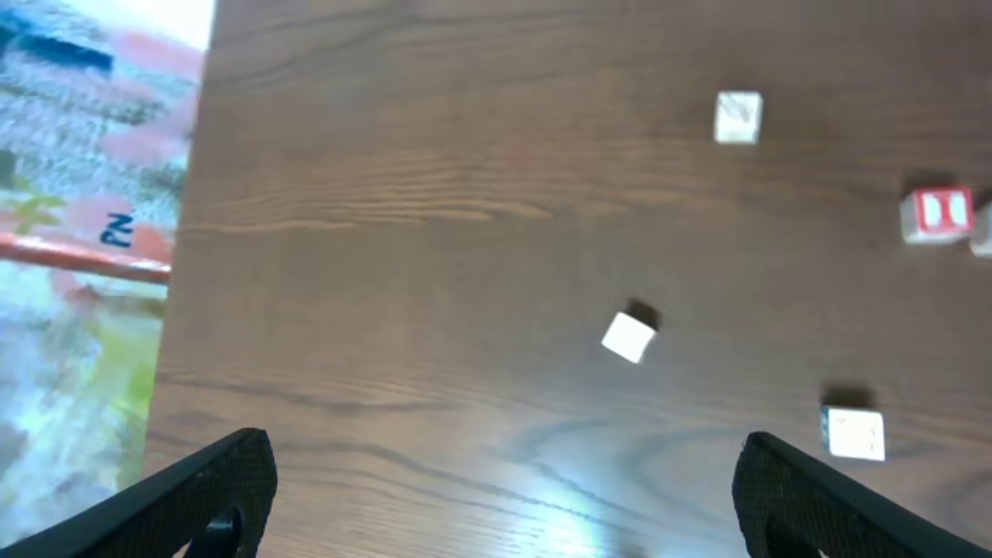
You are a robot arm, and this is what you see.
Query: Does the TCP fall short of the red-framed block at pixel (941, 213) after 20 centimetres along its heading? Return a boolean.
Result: true
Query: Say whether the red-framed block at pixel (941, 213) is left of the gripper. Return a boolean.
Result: false
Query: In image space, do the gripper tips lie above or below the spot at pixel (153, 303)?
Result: below
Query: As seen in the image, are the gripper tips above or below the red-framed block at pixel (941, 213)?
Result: below
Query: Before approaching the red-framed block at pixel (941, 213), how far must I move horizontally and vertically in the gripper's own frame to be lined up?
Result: right 30.1 centimetres, down 3.6 centimetres
